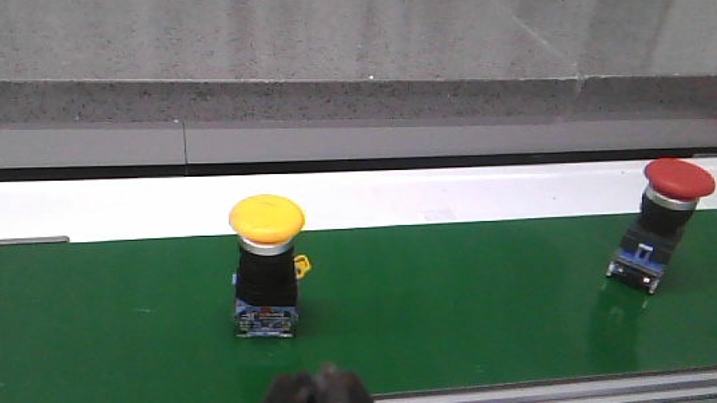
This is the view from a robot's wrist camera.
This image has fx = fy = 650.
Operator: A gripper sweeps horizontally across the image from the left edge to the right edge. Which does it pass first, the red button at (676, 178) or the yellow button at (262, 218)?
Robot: The yellow button
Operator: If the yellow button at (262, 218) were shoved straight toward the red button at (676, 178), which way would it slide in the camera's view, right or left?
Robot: Right
